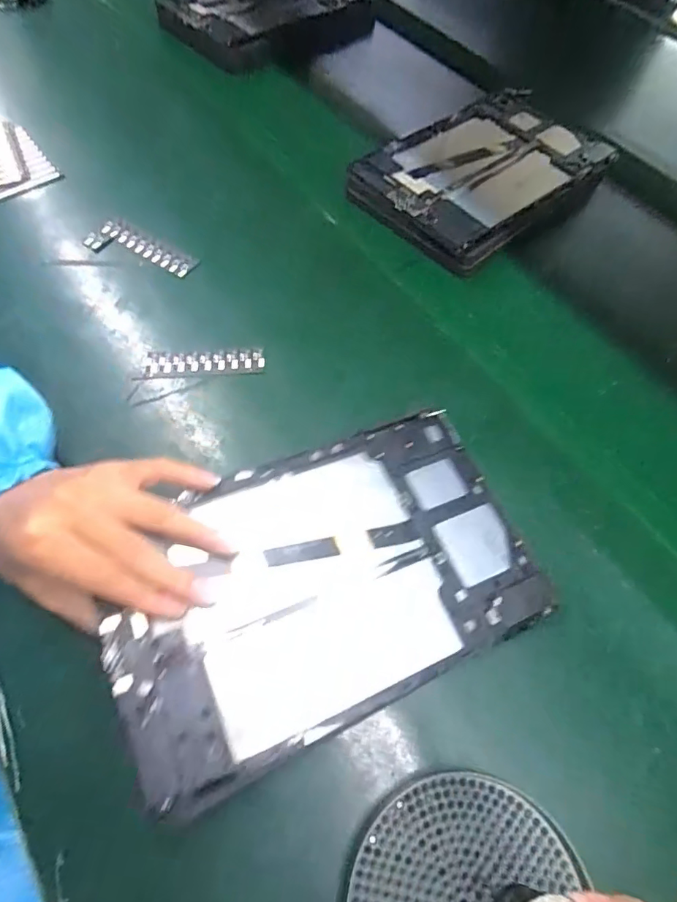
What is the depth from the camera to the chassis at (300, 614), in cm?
29.0
